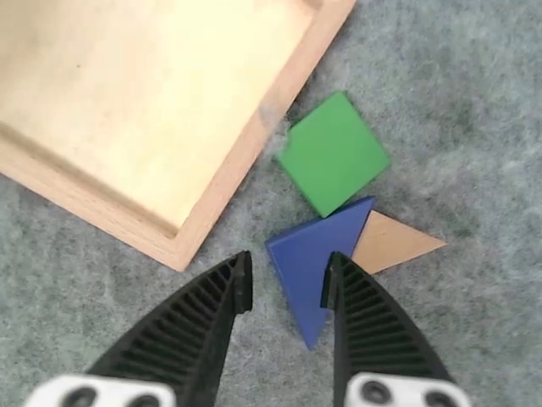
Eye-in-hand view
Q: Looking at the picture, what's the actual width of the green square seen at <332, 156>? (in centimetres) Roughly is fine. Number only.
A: 4
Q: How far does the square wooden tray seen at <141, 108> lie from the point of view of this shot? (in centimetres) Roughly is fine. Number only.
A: 15
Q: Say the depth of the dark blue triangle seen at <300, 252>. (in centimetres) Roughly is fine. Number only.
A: 15
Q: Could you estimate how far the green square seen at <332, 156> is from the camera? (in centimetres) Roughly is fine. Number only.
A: 15
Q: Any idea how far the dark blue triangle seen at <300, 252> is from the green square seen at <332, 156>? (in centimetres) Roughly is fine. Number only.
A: 4
